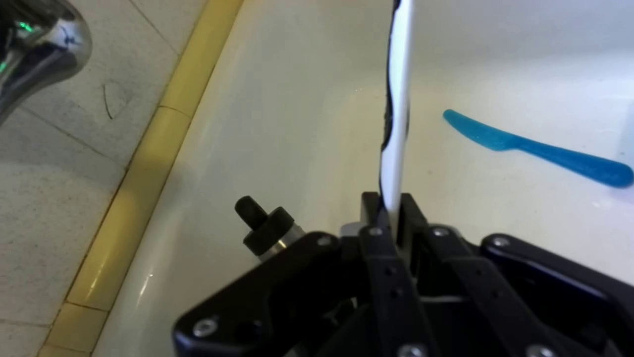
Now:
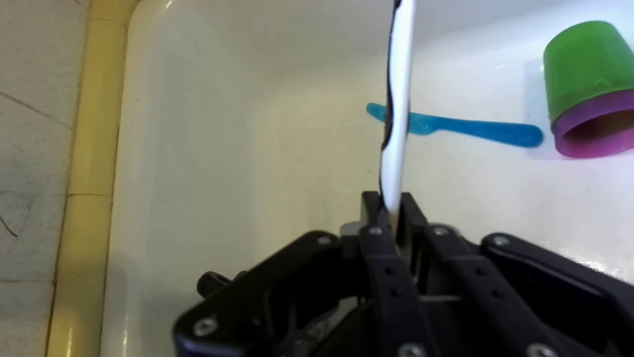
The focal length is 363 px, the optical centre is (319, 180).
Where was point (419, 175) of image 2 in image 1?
[479, 190]
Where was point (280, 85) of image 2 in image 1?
[365, 77]
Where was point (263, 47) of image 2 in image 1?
[358, 35]
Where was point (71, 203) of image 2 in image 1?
[159, 112]
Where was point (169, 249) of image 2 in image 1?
[224, 179]
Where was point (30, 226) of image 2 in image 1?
[123, 116]
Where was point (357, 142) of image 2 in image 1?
[425, 143]
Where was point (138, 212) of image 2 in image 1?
[208, 137]
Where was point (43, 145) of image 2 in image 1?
[153, 59]
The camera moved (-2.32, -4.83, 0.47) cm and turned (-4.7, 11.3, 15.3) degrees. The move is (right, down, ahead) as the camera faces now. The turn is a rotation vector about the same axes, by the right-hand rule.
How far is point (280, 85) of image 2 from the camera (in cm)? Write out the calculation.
Match in image 1: (365, 77)
Lens distortion: small
With the camera's turn undone = (365, 77) rotated by (4.7, -11.3, -15.3) degrees = (260, 45)
Parallax in y = 45 − 85 = -40 px
Pixels from centre = 45 − 180 = -135 px
Depth = (focal length × move down − pixels from centre × move ahead) / parallax = (363 × (-4.83) − (-135) × 0.47) / (-40) = (-1753.29 − (-63.45)) / (-40) = -1689.84 / (-40) = 42.2 cm
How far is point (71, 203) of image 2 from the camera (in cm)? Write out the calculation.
Match in image 1: (159, 112)
Lens distortion: small
With the camera's turn undone = (159, 112) rotated by (4.7, -11.3, -15.3) degrees = (42, 132)
Parallax in y = 132 − 203 = -71 px
Pixels from centre = 132 − 180 = -48 px
Depth = (focal length × move down − pixels from centre × move ahead) / parallax = (363 × (-4.83) − (-48) × 0.47) / (-71) = (-1753.29 − (-22.56)) / (-71) = -1730.73 / (-71) = 24.4 cm
